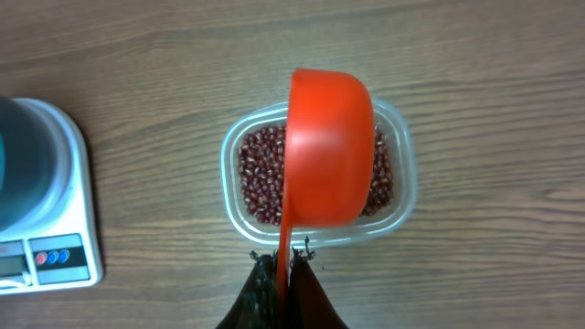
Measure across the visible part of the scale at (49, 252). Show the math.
True size ≈ 20.9 cm
Edges: (51, 105), (51, 290)
Apparent size = 290 - 105 = 185 px
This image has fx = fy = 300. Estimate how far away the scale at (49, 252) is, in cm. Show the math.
Distance = focal length × true size / apparent size = 300 × 20.9 / 185 = 33.9 cm
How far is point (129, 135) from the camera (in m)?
0.342
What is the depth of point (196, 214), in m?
0.330
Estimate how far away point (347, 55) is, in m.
0.313
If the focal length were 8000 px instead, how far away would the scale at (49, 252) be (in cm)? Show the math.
Distance = focal length × true size / apparent size = 8000 × 20.9 / 185 = 903.8 cm
